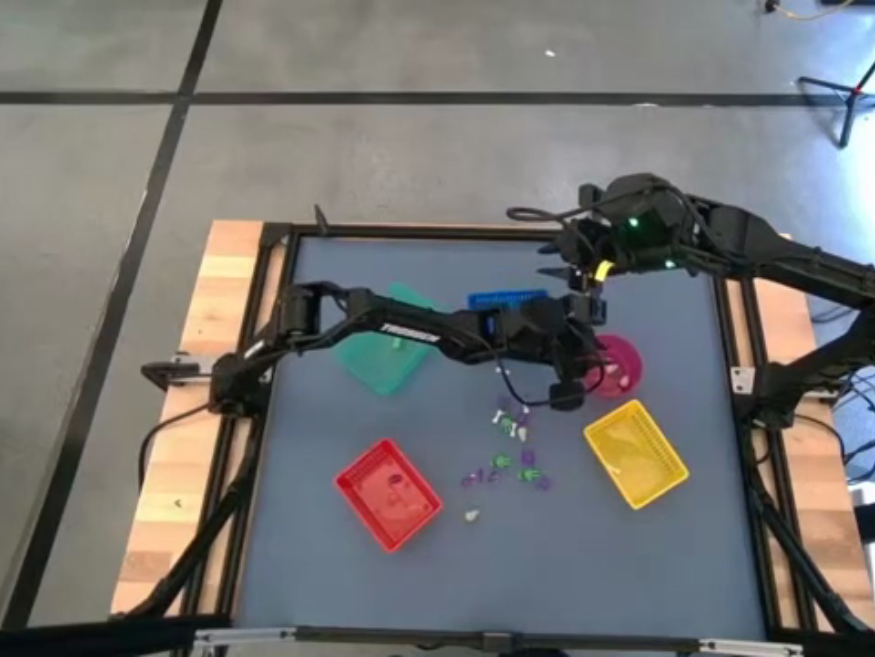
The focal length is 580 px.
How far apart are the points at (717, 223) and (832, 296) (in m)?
0.155
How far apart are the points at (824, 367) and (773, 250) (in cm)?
25.6
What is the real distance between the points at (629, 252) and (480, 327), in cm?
25.7
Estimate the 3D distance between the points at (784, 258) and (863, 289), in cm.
8.9
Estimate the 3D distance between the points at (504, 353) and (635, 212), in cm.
30.6
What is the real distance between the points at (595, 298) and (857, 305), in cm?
29.2
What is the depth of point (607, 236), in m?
0.706
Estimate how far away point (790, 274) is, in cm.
64.1
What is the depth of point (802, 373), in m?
0.842
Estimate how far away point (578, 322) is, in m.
0.730
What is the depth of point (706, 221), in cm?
65.4
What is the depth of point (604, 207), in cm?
75.9
